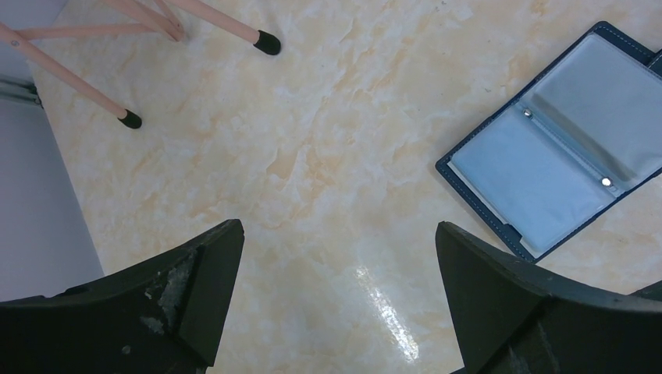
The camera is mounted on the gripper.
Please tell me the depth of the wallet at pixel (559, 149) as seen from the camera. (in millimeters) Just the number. 240
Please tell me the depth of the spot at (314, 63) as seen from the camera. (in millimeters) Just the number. 341
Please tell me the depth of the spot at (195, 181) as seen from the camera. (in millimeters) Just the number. 402
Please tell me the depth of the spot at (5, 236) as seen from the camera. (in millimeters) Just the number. 445
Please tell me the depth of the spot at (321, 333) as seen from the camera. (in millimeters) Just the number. 326
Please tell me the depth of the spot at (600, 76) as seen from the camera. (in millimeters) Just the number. 229
